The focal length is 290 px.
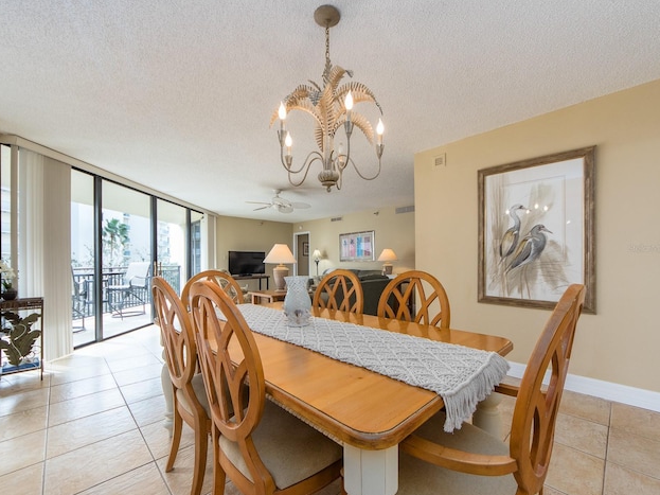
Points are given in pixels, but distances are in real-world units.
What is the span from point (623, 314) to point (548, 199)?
0.99m

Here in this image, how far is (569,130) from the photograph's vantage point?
7.75ft

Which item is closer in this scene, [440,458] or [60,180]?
[440,458]

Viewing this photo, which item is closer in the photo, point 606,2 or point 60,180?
point 606,2

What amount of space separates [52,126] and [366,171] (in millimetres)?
3294

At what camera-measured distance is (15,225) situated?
2834 millimetres

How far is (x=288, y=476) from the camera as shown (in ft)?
2.92

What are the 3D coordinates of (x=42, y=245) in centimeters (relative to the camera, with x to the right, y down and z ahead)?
(-298, -2, 303)

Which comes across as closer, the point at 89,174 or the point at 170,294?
the point at 170,294

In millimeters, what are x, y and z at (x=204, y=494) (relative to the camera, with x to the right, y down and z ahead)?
(-591, 1166, 1383)

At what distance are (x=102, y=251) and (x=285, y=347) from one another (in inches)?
149

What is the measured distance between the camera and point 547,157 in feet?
8.04

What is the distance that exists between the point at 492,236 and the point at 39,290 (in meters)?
4.52

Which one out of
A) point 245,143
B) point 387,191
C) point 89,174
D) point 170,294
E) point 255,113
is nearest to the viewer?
point 170,294

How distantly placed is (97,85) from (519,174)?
3334 millimetres

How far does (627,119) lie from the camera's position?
2.13m

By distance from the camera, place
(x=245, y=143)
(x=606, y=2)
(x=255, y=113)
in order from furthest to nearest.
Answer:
(x=245, y=143) > (x=255, y=113) > (x=606, y=2)

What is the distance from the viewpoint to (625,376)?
2.15 meters

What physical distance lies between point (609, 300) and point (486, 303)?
854 millimetres

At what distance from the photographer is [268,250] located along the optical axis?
8.75m

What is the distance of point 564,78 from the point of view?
78.0 inches

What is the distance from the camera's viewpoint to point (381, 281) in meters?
4.09

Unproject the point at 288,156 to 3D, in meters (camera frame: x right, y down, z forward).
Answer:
(-0.22, -0.49, 1.58)
